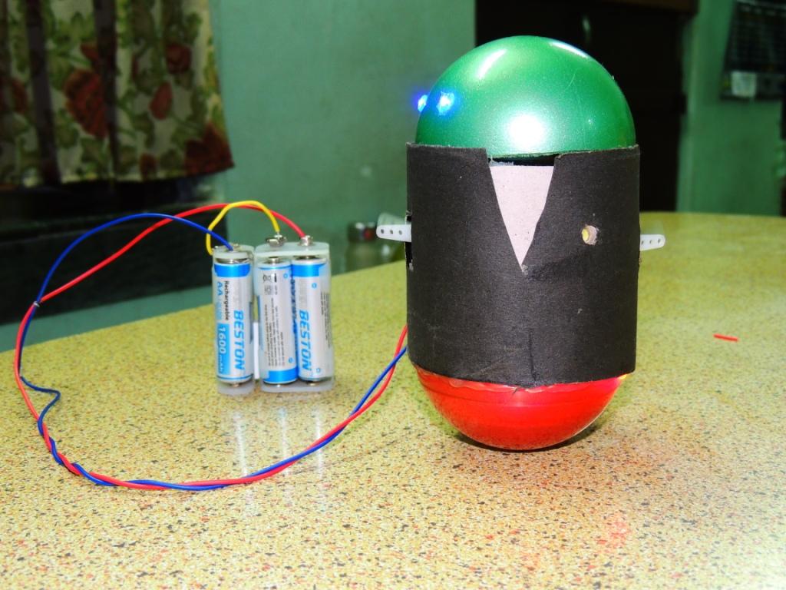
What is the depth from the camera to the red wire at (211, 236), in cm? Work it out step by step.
Opposite edges: (14, 346), (406, 346)
Physical size across the view ≈ 14.2 cm
Size in pixels = 406 − 14 = 392 px
Focal length ≈ 980 px
Distance from the camera = focal length × physical size ÷ size in pixels = 980 × 14.2 ÷ 392 = 35.5 cm
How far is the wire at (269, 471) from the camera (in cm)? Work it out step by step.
Opposite edges: (14, 349), (406, 349)
Physical size across the view ≈ 14.2 cm
Size in pixels = 406 − 14 = 392 px
Distance from the camera = focal length × physical size ÷ size in pixels = 980 × 14.2 ÷ 392 = 35.5 cm
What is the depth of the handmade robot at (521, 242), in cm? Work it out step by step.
Opposite edges: (521, 36), (521, 451)
Physical size across the view ≈ 13.8 cm
Size in pixels = 451 − 36 = 415 px
Distance from the camera = focal length × physical size ÷ size in pixels = 980 × 13.8 ÷ 415 = 32.6 cm
